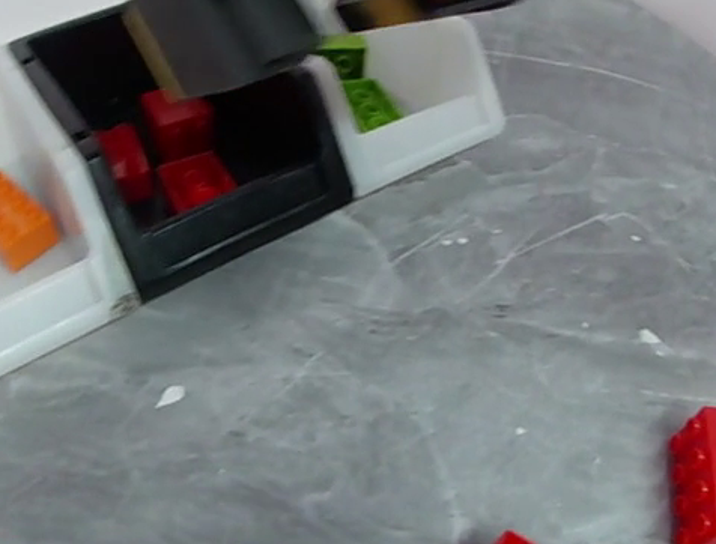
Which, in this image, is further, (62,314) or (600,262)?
(600,262)

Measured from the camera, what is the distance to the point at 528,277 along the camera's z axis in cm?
33.3

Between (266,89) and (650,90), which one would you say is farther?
(650,90)

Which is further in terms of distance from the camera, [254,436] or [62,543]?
[254,436]

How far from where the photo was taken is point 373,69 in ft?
1.420

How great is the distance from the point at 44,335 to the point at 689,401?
1.035 feet

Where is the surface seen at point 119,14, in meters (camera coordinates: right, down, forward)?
(-0.139, -0.158, 0.338)

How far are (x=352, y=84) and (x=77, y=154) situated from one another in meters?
0.215

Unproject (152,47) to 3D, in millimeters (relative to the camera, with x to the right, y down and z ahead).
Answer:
(-59, -68, 171)

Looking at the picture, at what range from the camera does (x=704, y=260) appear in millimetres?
362

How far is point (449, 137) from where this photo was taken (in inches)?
13.75

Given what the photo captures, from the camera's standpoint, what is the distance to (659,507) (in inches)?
9.89

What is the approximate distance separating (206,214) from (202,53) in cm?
12.9

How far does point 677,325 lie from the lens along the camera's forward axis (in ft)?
1.060

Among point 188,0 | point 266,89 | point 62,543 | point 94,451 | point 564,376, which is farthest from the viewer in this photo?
point 266,89

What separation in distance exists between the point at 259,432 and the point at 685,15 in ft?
2.341

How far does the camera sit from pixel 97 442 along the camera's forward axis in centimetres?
24.4

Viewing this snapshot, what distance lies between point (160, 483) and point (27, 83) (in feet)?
0.689

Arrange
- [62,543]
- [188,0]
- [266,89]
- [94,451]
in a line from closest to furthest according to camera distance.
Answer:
[188,0] < [62,543] < [94,451] < [266,89]

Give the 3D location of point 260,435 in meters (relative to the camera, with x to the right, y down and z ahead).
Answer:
(-0.040, 0.069, 0.257)

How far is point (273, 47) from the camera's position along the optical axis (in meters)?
0.145

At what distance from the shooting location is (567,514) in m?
0.247

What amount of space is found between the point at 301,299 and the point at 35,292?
0.417ft
